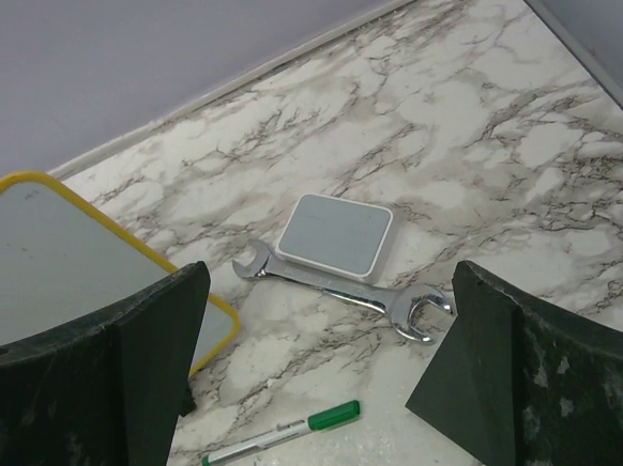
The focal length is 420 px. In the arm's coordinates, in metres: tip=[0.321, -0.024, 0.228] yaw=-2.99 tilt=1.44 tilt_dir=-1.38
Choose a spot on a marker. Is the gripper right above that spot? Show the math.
Marker: pixel (346, 412)
Going straight down, the gripper lands at: (431, 375)
Gap right in the picture: about -0.072 m
Gap up in the picture: about -0.018 m
Picture right, in the arm's axes = (cos(yaw), sin(yaw)) = (cos(-2.99), sin(-2.99)) = (-0.989, -0.151)
Picture up, in the arm's axes = (-sin(yaw), cos(yaw)) = (0.151, -0.989)
Move = gap right * picture right + gap up * picture up = -0.072 * (-0.989, -0.151) + (-0.018) * (0.151, -0.989) = (0.068, 0.029) m
Target = tip + move = (0.321, -0.024) + (0.068, 0.029) = (0.389, 0.005) m
Length of the move = sqrt(0.068^2 + 0.029^2) = 0.074 m
Lined up (within 0.02 m)? 0.074 >= 0.02, so no
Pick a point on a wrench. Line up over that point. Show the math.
Wrench: pixel (398, 304)
Going straight down, the gripper lands at: (431, 375)
Gap right in the picture: about -0.024 m
Gap up in the picture: about 0.062 m
Picture right, in the arm's axes = (cos(yaw), sin(yaw)) = (cos(-2.99), sin(-2.99)) = (-0.989, -0.151)
Picture up, in the arm's axes = (-sin(yaw), cos(yaw)) = (0.151, -0.989)
Move = gap right * picture right + gap up * picture up = -0.024 * (-0.989, -0.151) + 0.062 * (0.151, -0.989) = (0.033, -0.058) m
Target = tip + move = (0.321, -0.024) + (0.033, -0.058) = (0.354, -0.082) m
Length of the move = sqrt(0.033^2 + (-0.058)^2) = 0.067 m
Lined up to begin with (within 0.02 m)? 0.067 >= 0.02, so no
